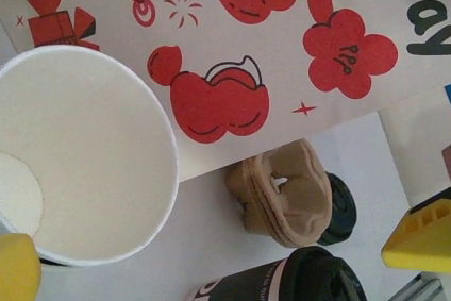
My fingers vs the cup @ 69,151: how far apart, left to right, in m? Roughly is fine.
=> Should be 0.09 m to the left.
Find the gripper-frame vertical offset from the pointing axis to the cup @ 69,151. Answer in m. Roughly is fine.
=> The gripper should go 0.05 m down.
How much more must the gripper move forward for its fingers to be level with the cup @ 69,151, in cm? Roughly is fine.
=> 12 cm or so.
